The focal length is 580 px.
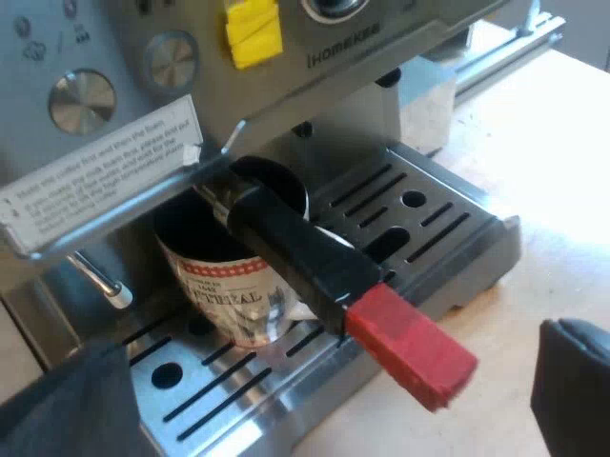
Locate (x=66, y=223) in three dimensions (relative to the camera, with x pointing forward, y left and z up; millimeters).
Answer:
(185, 78, 6)

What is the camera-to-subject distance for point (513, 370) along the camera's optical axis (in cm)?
40.3

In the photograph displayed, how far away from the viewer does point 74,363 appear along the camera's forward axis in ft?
0.346

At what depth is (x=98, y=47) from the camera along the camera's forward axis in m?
0.160

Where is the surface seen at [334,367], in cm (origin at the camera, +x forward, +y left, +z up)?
(35.6, -1.3, -7.6)

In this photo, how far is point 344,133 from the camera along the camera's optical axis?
1.484 ft

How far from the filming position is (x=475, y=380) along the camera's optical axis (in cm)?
40.0

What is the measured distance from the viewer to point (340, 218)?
42.9 centimetres

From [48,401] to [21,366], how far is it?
31.7cm

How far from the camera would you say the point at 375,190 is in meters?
0.447

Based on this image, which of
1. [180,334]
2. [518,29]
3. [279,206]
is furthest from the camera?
[518,29]

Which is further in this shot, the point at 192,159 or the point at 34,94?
the point at 192,159

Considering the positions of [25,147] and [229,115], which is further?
[229,115]

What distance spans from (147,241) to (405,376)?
0.708 feet

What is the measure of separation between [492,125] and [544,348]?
1.682 ft

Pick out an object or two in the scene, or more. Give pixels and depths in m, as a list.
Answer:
- yellow tag (253, 30): 0.187 m
- metal holder (286, 234): 0.235 m
- white mug (233, 286): 0.294 m
- steam wand (100, 281): 0.339 m
- paper note (105, 162): 0.182 m
- espresso machine (143, 57): 0.170 m

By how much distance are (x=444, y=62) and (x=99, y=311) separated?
1.441 feet

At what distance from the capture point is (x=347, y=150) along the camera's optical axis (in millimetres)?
468
